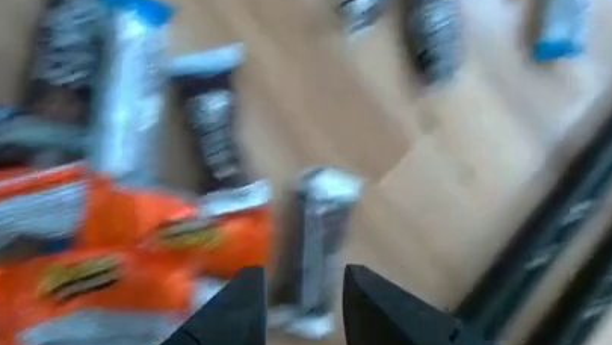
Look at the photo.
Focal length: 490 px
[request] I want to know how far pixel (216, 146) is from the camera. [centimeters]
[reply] 21.9 centimeters.
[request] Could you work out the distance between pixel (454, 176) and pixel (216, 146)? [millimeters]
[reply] 146 millimeters.
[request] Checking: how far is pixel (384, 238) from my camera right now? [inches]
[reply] 10.6 inches.
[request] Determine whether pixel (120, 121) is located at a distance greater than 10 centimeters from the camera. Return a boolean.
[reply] True
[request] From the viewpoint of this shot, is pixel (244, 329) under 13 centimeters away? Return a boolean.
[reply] True
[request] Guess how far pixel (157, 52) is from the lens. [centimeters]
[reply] 21.0 centimeters.
